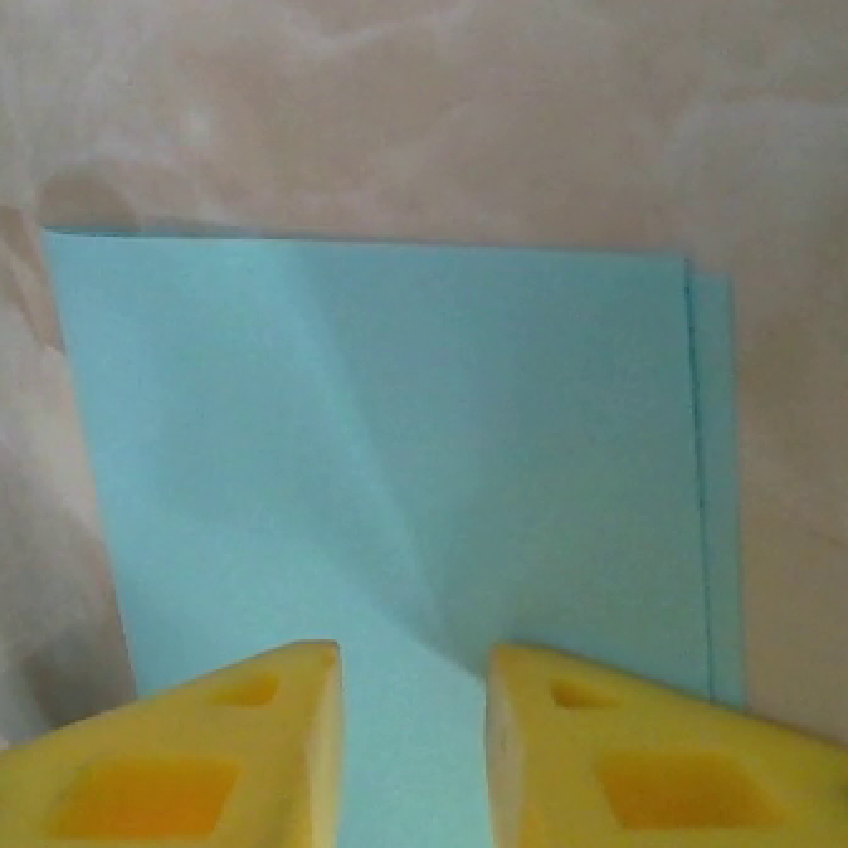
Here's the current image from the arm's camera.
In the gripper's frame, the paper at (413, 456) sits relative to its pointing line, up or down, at 2.0 centimetres up.
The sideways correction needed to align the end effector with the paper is 0.1 centimetres to the left.
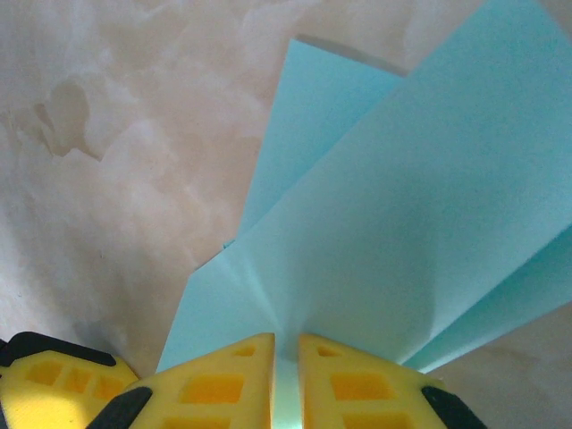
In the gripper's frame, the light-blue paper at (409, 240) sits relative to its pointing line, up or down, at 3.7 centimetres up.
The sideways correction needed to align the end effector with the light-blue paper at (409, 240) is 2.4 centimetres to the right.
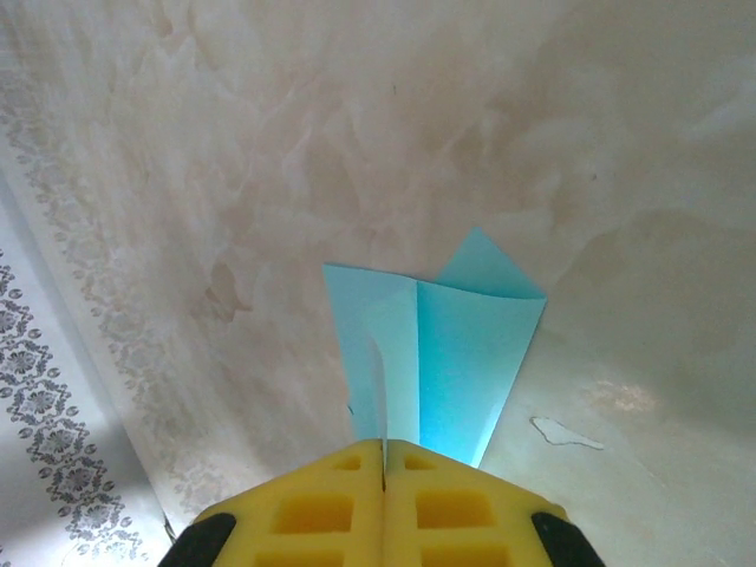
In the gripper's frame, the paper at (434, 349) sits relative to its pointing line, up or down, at 0.4 centimetres up.
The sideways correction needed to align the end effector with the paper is 1.4 centimetres to the right.
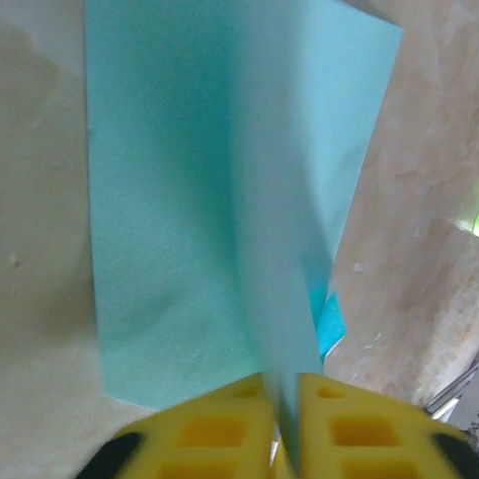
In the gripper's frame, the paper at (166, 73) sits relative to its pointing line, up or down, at 6.8 centimetres up.
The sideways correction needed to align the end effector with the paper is 2.5 centimetres to the left.
